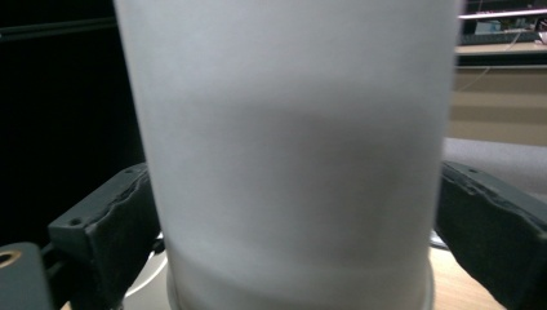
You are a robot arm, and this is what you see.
**Along the viewing direction, how far away is the spot at (441, 268)? Answer in inches. A rough figure will do. Digits only.**
16

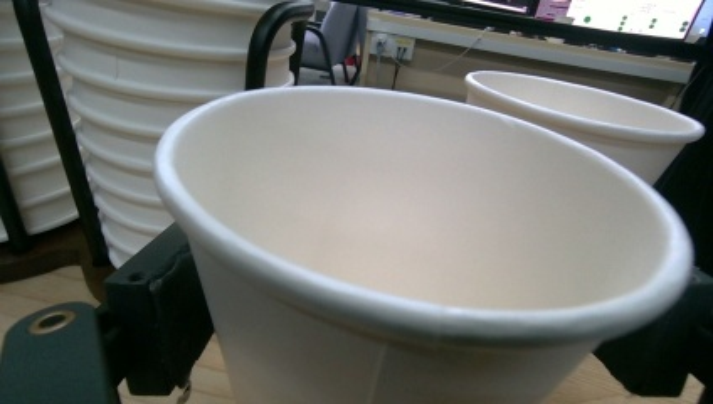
**Along the viewing direction, how far away is the cup at (421, 219)? Answer in inches. A rough figure will do. Digits only.**
4

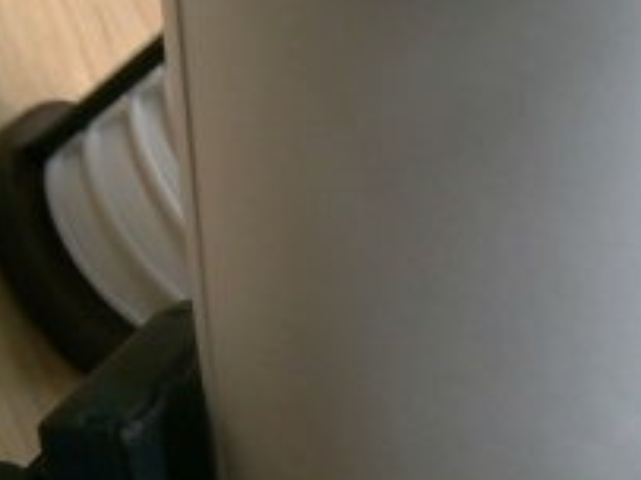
**Along the viewing direction, how far away is the spot at (551, 241)? Answer in inches. A rough figure will do. Digits only.**
2

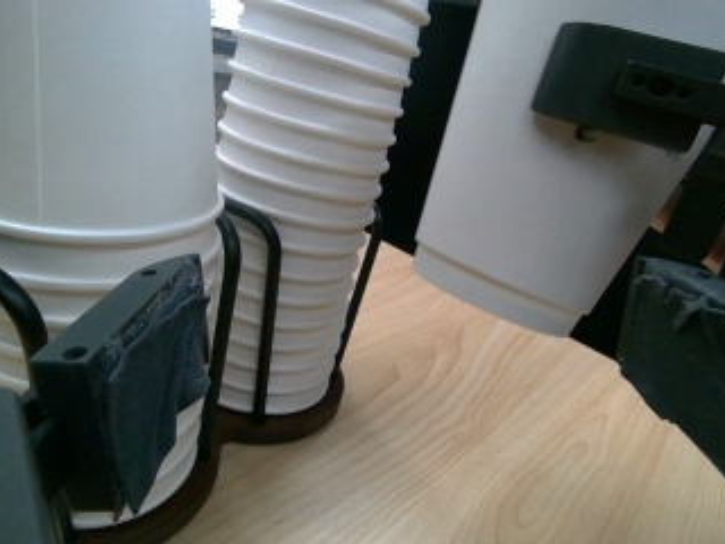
**Along the viewing direction, how far away is the held cup at (565, 171)? Answer in inches. A rough figure will do. Digits only.**
5

